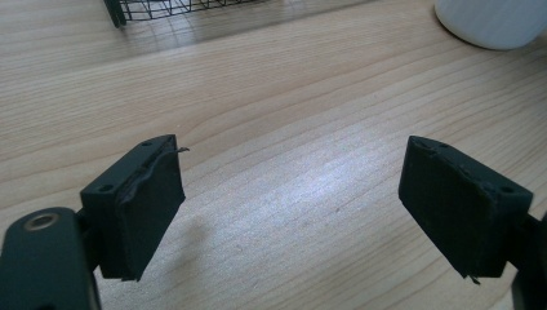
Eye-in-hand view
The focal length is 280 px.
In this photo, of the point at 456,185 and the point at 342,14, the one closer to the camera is the point at 456,185.
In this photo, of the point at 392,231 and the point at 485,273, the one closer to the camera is the point at 485,273.
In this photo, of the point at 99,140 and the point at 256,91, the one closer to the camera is the point at 99,140.
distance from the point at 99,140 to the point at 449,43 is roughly 25.4 centimeters
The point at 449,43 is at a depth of 21.9 centimeters.
